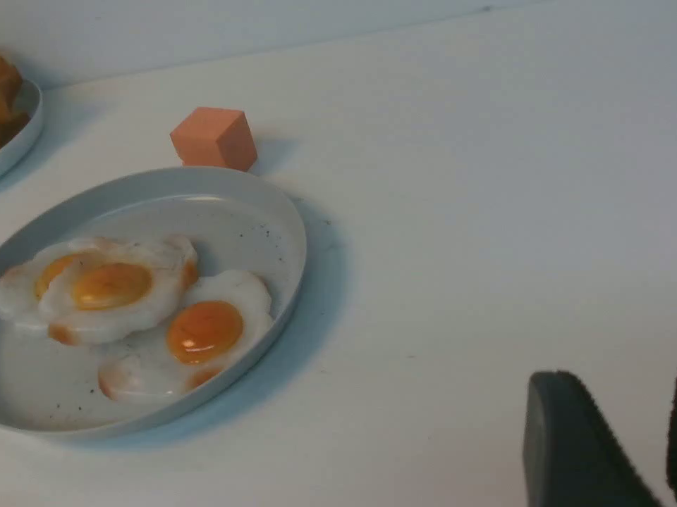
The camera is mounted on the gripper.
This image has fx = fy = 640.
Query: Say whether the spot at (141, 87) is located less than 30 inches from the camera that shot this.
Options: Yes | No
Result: Yes
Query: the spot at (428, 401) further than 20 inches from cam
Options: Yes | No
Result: No
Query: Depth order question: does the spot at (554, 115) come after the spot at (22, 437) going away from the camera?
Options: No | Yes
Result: Yes
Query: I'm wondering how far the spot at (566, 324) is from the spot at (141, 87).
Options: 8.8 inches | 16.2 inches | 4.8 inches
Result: 16.2 inches
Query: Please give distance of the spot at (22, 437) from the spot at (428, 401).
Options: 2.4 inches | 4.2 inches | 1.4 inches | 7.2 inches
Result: 7.2 inches
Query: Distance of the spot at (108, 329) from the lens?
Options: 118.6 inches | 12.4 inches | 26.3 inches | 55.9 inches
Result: 12.4 inches
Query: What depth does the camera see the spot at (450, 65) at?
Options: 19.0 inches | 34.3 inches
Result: 19.0 inches
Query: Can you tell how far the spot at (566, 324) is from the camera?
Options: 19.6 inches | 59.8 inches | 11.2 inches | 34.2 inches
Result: 11.2 inches
